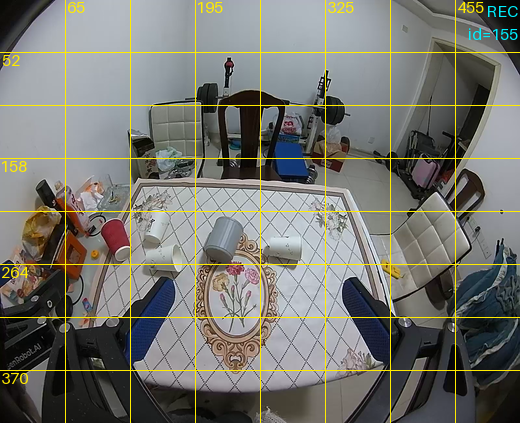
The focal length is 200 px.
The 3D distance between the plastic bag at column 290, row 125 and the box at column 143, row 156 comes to 1.5 m.
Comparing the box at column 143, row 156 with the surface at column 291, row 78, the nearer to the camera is the box at column 143, row 156.
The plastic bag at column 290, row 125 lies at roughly 1.9 m from the camera.
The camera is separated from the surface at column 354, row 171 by 2.2 m.
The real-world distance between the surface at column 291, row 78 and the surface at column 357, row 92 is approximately 0.9 m.
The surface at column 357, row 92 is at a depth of 1.9 m.
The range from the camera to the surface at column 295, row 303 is 0.5 m.
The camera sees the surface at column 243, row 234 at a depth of 0.6 m.
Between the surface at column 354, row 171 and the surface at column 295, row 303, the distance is 2.2 m.
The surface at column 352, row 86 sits 1.8 m from the camera.
